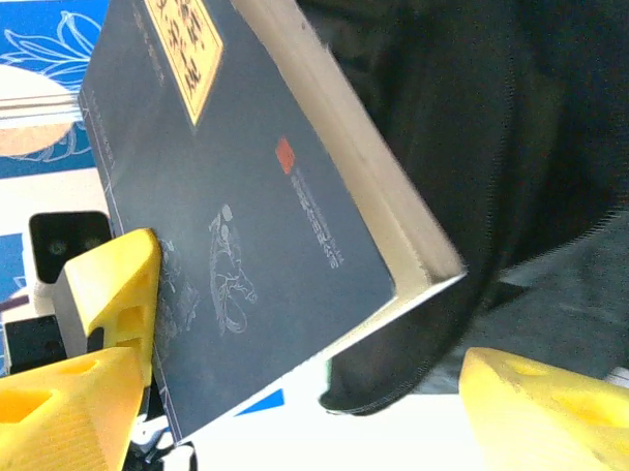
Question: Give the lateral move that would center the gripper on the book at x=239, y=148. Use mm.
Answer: 17 mm left

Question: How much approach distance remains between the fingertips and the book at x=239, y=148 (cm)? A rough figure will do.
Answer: About 4 cm

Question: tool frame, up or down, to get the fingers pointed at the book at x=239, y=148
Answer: Up

